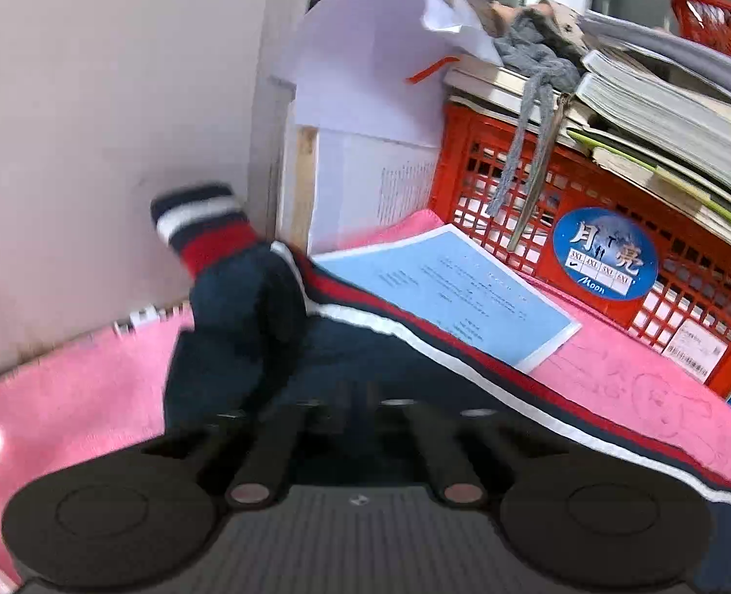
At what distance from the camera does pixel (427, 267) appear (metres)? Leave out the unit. 0.289
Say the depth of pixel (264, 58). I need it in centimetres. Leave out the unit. 17.7
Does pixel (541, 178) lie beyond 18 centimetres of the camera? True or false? true
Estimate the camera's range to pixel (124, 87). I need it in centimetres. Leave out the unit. 12.9
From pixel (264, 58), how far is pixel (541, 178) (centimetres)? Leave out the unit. 22.2
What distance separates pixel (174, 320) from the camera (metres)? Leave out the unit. 0.188
